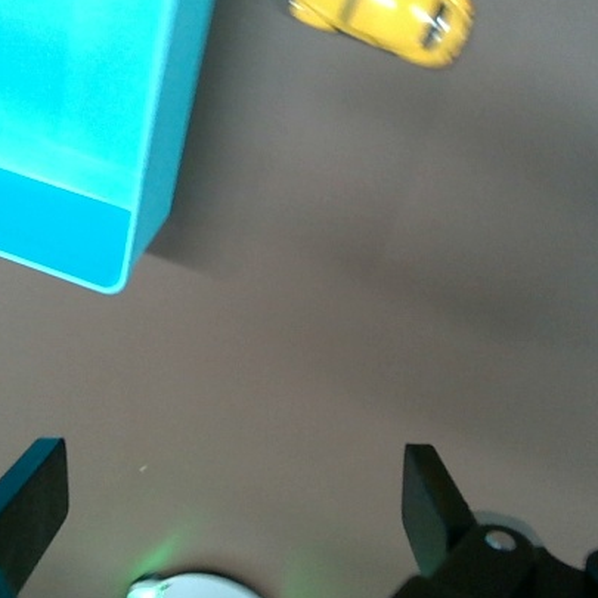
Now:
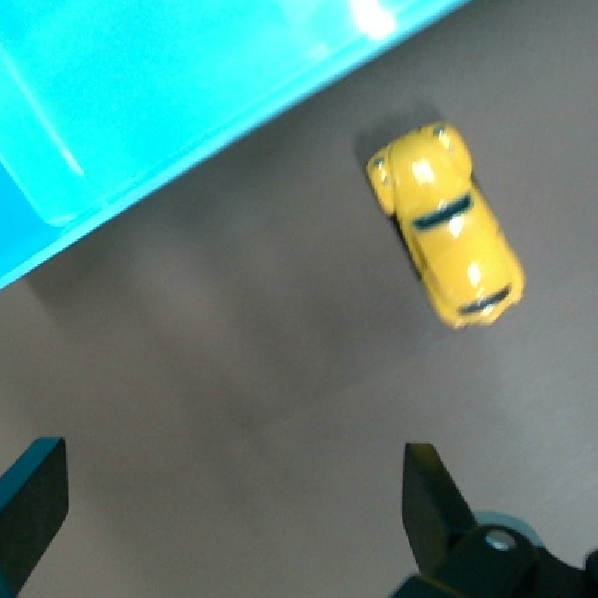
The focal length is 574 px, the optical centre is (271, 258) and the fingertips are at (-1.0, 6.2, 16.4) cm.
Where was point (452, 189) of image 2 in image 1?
out of view
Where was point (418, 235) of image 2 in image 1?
[352, 24]
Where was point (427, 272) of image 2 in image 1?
[383, 43]
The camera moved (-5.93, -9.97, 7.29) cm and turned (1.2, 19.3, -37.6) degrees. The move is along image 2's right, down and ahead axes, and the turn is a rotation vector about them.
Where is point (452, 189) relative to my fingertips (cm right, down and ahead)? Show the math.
In image 1: out of view, so can't triangulate
Depth ≈ 26.9 cm
Right of the camera = (x - centre x) × depth / focal length = (452 - 271) × 26.9 / 574 = 8.5 cm
Down from the camera = (y - centre y) × depth / focal length = (189 - 258) × 26.9 / 574 = -3.2 cm
From the fingertips = (right, down, depth) - fingertips = (8.5, -3.2, 26.9) - (-1.0, 6.2, 16.4) = (9.5, -9.4, 10.5) cm
Between the fingers? no
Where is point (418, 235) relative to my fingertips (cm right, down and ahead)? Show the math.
In image 1: (352, 24)
Lens distortion: small
Corrected for the turn = (352, 24) rotated by (-1.2, -19.3, 37.6) degrees = (289, 78)
Shift in y = 78 - 235 = -157 px
Pixels from centre = 78 - 258 = -180 px
Depth = (focal length × move down - pixels from centre × move ahead) / shift = (574 × (-9.97) - (-180) × 7.29) / (-157) = (-5722.78 - (-1312.2)) / (-157) = -4410.58 / (-157) = 28.1 cm
Right of the camera = (x - centre x) × depth / focal length = (418 - 271) × 28.1 / 574 = 7.2 cm
Down from the camera = (y - centre y) × depth / focal length = (235 - 258) × 28.1 / 574 = -1.1 cm
From the fingertips = (right, down, depth) - fingertips = (7.2, -1.1, 28.1) - (-1.0, 6.2, 16.4) = (8.2, -7.3, 11.7) cm
Between the fingers? no
